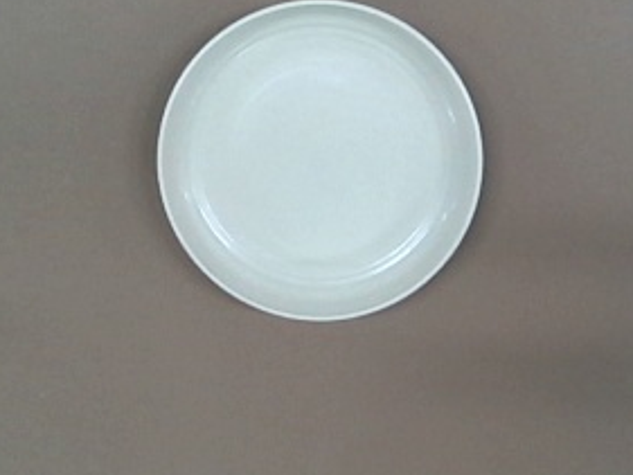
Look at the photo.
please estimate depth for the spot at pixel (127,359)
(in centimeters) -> Depth: 59.3 cm.
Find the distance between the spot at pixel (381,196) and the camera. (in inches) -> Close to 21.9 in.
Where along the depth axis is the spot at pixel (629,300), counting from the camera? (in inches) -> I'd estimate 22.6 in.
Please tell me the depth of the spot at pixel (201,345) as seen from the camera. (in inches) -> Estimated at 23.2 in.
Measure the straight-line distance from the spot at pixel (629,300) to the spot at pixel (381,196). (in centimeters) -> roughly 18.2 cm
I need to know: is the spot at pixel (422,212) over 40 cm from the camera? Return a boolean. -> True
